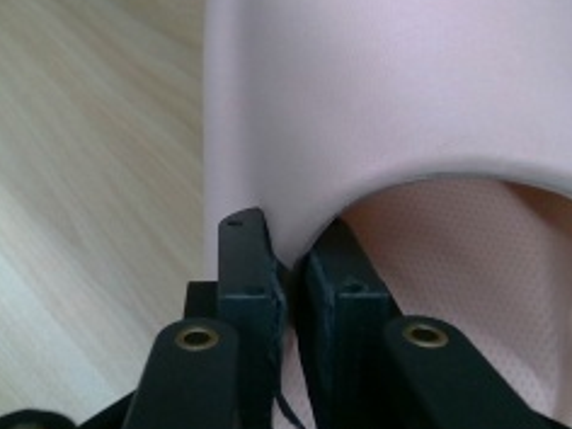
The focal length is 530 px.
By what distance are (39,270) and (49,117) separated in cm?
9.6

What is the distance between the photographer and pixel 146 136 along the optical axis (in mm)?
324

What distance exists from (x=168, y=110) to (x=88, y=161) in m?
0.059

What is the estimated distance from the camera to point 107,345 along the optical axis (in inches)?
11.73

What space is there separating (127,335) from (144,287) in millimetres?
30

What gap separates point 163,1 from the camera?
0.343 metres

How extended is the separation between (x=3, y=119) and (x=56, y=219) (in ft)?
0.242

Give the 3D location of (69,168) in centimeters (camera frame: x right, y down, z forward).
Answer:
(-13.5, -2.9, 31.5)

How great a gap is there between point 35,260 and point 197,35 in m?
0.176

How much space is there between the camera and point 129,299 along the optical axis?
30.4cm

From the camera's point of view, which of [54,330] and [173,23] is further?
[173,23]

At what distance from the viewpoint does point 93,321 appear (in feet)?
0.982

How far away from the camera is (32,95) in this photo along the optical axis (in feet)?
1.050

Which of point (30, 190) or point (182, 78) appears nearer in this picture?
point (30, 190)

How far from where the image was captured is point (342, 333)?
76 millimetres

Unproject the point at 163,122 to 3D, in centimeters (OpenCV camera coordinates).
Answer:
(-7.8, -5.8, 32.8)

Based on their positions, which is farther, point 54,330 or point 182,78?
point 182,78

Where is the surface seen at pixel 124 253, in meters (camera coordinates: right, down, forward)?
(-0.097, 0.023, 0.309)

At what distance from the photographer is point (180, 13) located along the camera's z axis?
34.3 cm

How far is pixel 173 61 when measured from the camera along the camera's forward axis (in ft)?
1.101

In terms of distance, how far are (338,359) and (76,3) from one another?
33.7cm
